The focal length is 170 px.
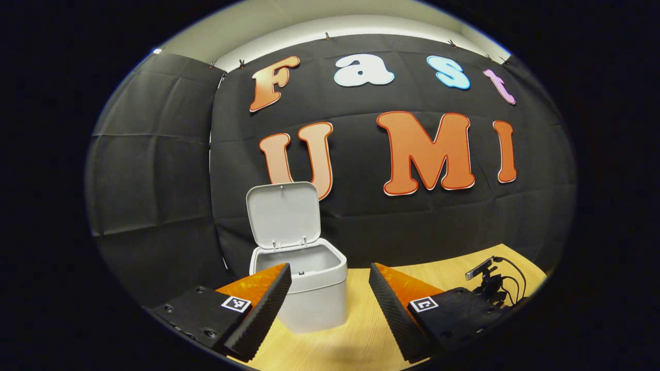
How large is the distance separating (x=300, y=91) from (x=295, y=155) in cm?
34.1

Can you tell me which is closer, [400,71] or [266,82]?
[400,71]

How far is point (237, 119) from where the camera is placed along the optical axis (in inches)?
27.61

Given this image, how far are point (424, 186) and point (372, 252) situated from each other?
1.242ft

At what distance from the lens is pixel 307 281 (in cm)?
29.4

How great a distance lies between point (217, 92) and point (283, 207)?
943 mm

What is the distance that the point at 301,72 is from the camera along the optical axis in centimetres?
60.1

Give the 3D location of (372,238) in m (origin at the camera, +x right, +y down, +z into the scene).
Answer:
(0.175, 0.236, 0.632)

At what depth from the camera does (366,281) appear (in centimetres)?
59.8

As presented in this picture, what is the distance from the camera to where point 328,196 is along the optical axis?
24.82 inches

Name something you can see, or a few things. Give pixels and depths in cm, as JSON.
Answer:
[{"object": "white garbage bin", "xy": [312, 296], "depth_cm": 30.6}]

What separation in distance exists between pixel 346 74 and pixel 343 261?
773 mm

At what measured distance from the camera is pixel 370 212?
0.610 metres

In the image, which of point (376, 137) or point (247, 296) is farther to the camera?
point (376, 137)

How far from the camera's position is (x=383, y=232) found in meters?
0.617

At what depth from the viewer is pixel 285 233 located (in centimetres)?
47.4

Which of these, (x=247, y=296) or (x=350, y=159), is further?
(x=350, y=159)

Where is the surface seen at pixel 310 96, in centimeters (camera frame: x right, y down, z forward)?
(-8.3, -44.9, 60.7)
